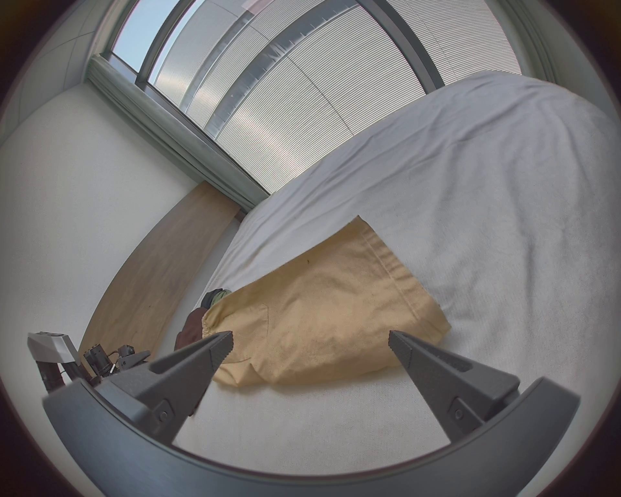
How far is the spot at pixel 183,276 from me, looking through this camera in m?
About 0.859 metres.
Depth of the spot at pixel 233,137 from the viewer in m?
About 1.030 metres.
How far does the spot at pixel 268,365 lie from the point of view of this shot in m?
About 0.220 metres.
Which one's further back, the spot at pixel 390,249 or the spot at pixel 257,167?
The spot at pixel 257,167.
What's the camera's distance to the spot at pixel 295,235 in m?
About 0.490 metres.
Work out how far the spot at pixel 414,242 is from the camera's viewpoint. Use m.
About 0.215 metres.
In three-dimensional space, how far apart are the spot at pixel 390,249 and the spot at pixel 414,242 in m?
About 0.038 metres.
